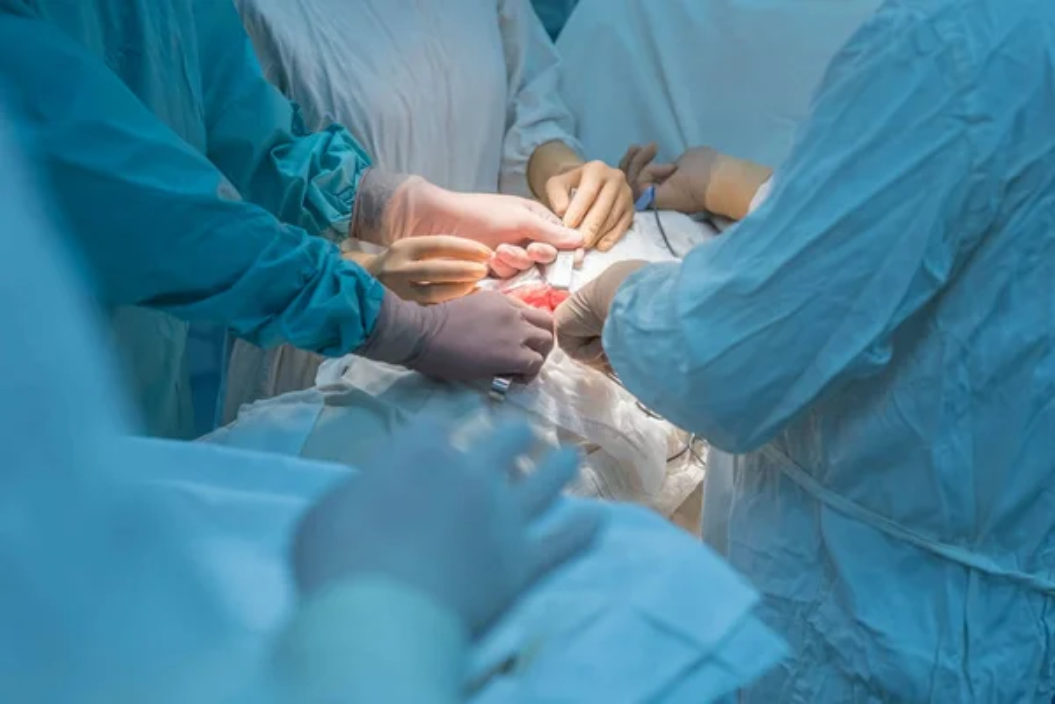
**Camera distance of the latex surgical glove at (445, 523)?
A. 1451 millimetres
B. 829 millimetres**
B. 829 millimetres

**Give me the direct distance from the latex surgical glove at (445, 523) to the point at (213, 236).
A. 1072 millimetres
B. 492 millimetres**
B. 492 millimetres

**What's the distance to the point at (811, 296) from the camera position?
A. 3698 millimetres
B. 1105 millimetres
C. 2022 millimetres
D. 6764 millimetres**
B. 1105 millimetres

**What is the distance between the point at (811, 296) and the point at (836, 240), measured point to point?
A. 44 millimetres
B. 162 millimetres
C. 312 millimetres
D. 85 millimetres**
A. 44 millimetres

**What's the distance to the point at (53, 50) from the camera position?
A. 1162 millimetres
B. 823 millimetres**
A. 1162 millimetres

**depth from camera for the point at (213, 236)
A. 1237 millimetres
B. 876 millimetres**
A. 1237 millimetres

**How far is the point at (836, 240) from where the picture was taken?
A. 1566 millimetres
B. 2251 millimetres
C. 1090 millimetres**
C. 1090 millimetres

